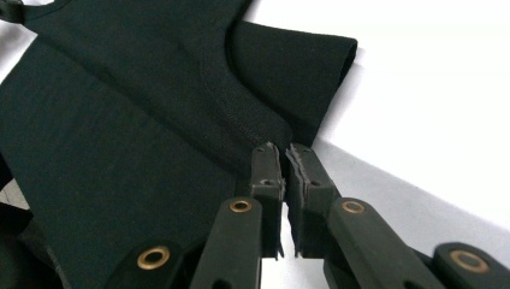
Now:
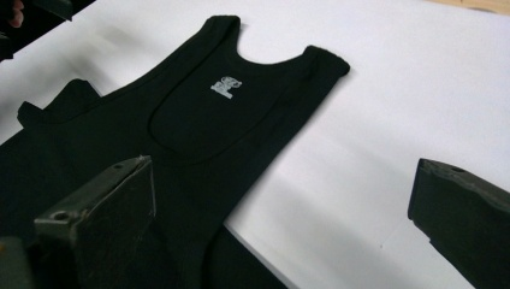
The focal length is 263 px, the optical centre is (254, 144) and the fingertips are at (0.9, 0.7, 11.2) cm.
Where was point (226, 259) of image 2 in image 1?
[247, 40]
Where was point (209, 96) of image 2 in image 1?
out of view
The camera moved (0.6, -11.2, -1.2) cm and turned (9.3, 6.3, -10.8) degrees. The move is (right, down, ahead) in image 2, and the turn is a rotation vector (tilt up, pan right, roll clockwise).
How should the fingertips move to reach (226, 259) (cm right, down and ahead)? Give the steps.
In image 1: (247, 40)
Lens distortion: small
Without the rotation = (247, 40) rotated by (-9.3, -6.3, 10.8) degrees = (234, 84)
Shift in y = 84 - 259 = -175 px
Pixels from centre = 84 - 144 = -60 px
Depth = (focal length · move down - pixels from centre · move ahead) / shift = (263 · (-11.2) - (-60) · (-1.2)) / (-175) = (-2945.6 - 72) / (-175) = -3017.6 / (-175) = 17.2 cm
Right of the camera = (x - centre x) · depth / focal length = (226 - 254) · 17.2 / 263 = -1.8 cm
Down from the camera = (y - centre y) · depth / focal length = (259 - 144) · 17.2 / 263 = 7.5 cm
Offset = (right, down, depth) - fingertips = (-1.8, 7.5, 17.2) - (0.9, 0.7, 11.2) = (-2.7, 6.8, 6.0) cm
Between the fingers? no
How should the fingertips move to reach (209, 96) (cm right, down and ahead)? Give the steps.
In image 1: out of view, so can't triangulate
Depth ≈ 26.9 cm
Right of the camera = (x - centre x) · depth / focal length = (209 - 254) · 26.9 / 263 = -4.6 cm
Down from the camera = (y - centre y) · depth / focal length = (96 - 144) · 26.9 / 263 = -4.9 cm
Offset = (right, down, depth) - fingertips = (-4.6, -4.9, 26.9) - (0.9, 0.7, 11.2) = (-5.5, -5.6, 15.7) cm
Between the fingers? no
